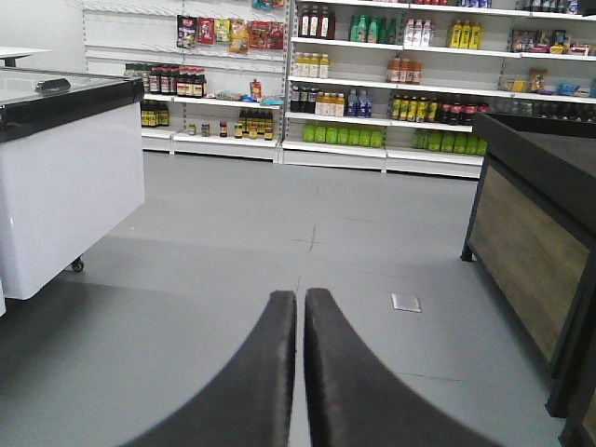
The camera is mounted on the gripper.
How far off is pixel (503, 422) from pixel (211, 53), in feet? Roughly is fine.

12

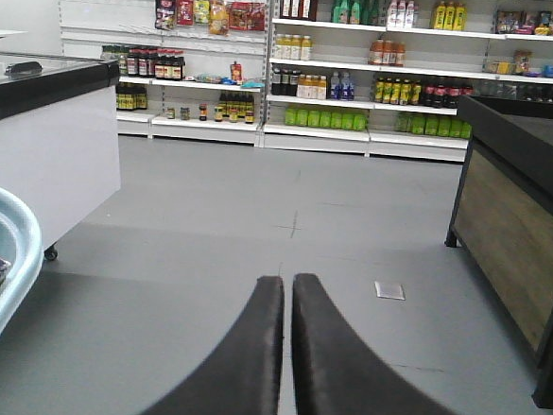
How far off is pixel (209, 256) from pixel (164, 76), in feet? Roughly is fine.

7

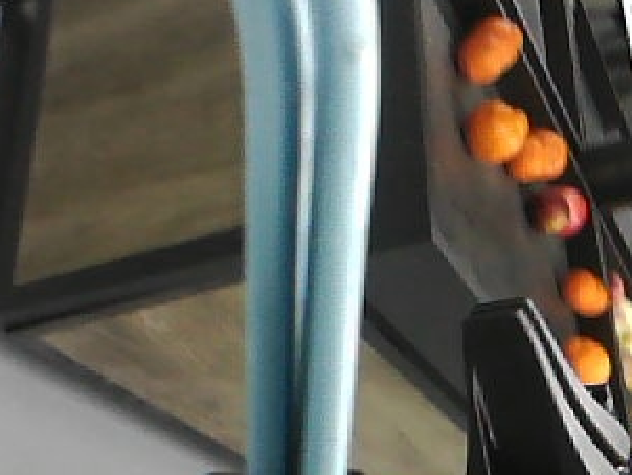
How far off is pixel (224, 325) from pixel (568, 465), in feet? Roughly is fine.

3

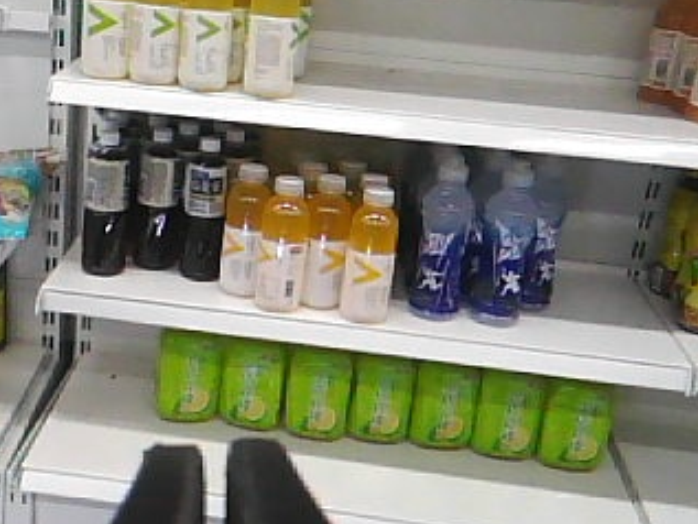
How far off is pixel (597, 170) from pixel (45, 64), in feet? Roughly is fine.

3

